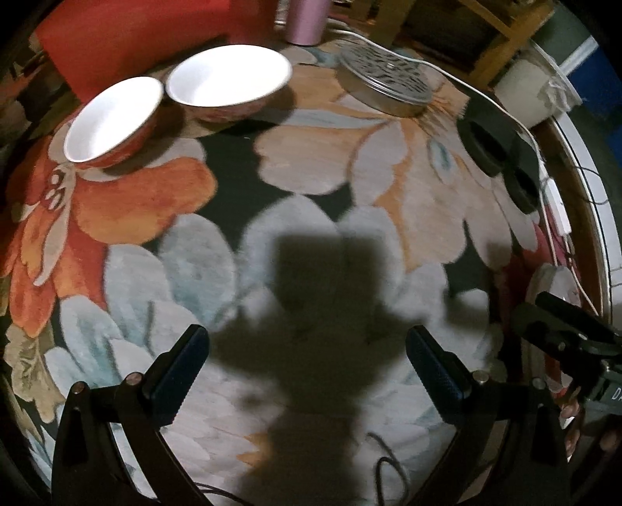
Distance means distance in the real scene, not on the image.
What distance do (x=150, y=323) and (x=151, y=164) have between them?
141mm

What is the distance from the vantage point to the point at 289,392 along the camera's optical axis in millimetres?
157

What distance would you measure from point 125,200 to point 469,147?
1.363ft

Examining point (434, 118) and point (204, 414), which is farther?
point (434, 118)

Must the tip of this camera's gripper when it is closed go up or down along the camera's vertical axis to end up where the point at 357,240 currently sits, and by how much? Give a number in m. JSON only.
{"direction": "up", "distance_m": 0.050}

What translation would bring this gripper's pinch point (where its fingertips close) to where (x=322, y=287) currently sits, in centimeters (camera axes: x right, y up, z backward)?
(0.9, 1.3, -5.0)

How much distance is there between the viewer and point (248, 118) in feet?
0.667

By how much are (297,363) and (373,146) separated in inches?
8.55

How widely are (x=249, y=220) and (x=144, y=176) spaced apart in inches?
4.44

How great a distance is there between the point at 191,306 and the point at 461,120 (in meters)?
0.417

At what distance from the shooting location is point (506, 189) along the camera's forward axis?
0.897 ft

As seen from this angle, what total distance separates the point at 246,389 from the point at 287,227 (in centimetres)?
12.7

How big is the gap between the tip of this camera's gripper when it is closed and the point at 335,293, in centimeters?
5.5

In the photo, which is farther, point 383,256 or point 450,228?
point 450,228

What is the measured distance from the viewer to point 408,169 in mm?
227

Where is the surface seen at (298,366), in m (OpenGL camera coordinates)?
(-0.008, -0.078, -0.163)

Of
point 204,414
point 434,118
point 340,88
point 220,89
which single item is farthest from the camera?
point 434,118

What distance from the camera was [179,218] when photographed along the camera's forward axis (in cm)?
16.9

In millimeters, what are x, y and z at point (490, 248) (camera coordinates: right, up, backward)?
(220, 13, -232)

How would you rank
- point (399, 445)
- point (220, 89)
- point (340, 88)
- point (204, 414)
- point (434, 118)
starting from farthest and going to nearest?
point (434, 118)
point (340, 88)
point (220, 89)
point (399, 445)
point (204, 414)

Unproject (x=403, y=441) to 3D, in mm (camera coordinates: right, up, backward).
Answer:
(85, -167, -161)

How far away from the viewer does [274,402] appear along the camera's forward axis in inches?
6.03

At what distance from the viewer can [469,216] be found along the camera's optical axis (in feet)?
0.767

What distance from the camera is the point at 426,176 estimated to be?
231 mm

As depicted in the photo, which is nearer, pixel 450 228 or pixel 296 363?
pixel 296 363

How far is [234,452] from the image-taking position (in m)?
0.135

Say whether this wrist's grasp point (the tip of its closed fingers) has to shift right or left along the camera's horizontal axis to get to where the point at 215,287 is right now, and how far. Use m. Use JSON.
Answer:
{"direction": "left", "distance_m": 0.068}
